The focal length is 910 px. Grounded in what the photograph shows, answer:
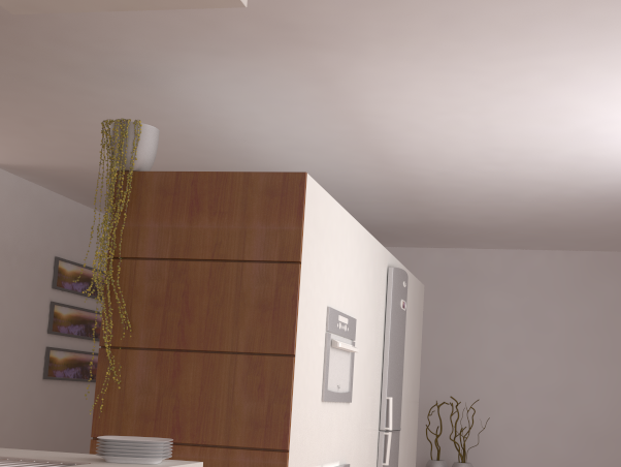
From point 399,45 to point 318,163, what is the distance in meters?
2.05

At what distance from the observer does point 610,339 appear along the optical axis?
8015mm

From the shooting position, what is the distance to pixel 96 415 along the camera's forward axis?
13.3 feet

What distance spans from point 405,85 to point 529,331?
14.8ft

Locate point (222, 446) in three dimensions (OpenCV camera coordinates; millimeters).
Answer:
(-377, 912, 3908)

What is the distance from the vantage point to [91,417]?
7.83m

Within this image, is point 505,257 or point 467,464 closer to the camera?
point 467,464

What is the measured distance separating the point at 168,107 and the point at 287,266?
141 centimetres

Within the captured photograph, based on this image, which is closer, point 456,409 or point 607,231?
point 607,231

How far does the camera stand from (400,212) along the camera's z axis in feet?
23.4

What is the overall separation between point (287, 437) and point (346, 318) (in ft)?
3.48

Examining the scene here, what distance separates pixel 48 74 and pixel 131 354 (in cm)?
146

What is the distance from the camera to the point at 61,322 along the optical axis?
736 centimetres

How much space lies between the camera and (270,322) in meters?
3.93

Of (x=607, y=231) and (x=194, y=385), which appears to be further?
(x=607, y=231)

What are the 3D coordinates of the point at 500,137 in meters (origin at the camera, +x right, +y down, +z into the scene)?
(1.05, -0.52, 5.01)

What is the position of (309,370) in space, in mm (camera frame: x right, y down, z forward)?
(-2, 619, 4126)

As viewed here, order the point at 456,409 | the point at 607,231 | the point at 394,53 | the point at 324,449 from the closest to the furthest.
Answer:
the point at 394,53
the point at 324,449
the point at 607,231
the point at 456,409

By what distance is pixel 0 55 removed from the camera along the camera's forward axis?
14.3ft

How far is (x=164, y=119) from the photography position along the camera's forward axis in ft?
16.9

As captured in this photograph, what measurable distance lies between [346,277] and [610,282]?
419 centimetres

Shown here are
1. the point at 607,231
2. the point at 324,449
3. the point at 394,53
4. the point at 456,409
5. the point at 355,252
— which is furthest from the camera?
the point at 456,409

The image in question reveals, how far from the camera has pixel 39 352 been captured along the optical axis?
7.08m
